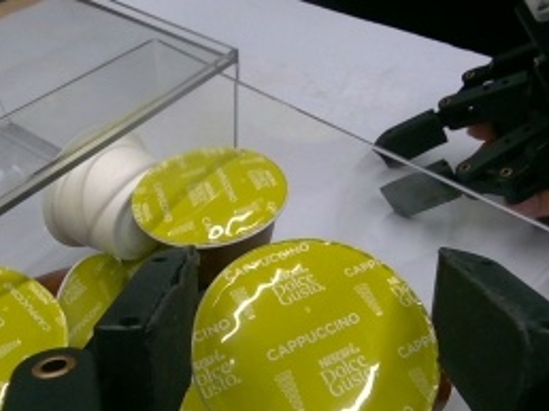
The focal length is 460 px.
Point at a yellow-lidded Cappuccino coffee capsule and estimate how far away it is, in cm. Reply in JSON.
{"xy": [315, 367], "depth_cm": 8.0}
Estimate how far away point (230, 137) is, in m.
0.188
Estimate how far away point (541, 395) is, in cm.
6.8
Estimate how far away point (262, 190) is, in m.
0.158
